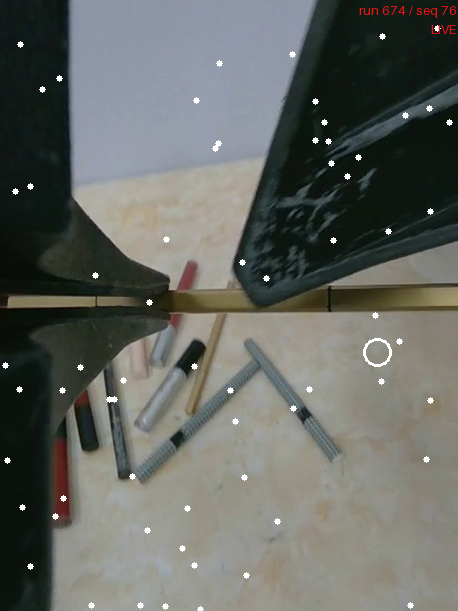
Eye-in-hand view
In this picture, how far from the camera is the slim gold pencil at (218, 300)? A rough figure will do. 14 centimetres or so.
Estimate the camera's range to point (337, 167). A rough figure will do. It's 9 centimetres away.
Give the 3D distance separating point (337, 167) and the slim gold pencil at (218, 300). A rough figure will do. About 6 centimetres.
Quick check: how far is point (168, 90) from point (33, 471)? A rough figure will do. Roughly 66 centimetres in a straight line.
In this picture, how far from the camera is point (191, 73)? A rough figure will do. Roughly 61 centimetres from the viewpoint.
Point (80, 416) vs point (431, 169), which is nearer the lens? Should be point (431, 169).
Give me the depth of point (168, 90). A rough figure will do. It's roughly 62 centimetres from the lens.
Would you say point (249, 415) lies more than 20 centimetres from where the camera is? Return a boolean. true
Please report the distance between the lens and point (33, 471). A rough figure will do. About 3 centimetres from the camera.
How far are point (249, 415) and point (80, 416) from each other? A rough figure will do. Just about 13 centimetres.
